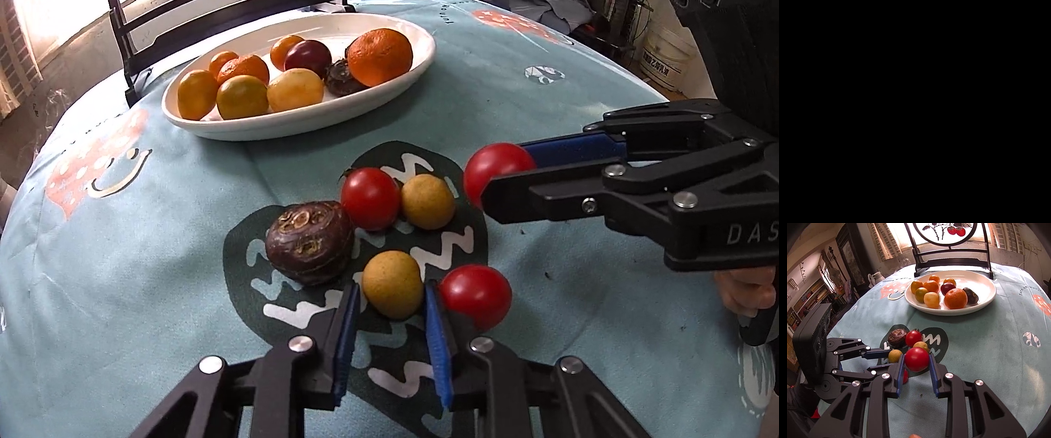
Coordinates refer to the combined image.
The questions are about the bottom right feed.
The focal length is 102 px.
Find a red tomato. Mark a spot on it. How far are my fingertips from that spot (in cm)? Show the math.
Where the fingertips would meet: pixel (918, 359), depth ≈ 12.9 cm
Red tomato: pixel (916, 361), depth ≈ 10.8 cm
Ahead = object depth - fingertip depth = 10.8 - 12.9 = -2.1 cm
Right of the fingertips ≈ -0.2 cm
Down from the fingertips ≈ -0.3 cm
Straight-line distance = sqrt(ahead^2 + right^2 + down^2) = sqrt((-2.1)^2 + (-0.2)^2 + (-0.3)^2) = 2.1 cm
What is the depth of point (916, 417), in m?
0.104
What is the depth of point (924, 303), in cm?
24.5
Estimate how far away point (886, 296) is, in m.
0.363
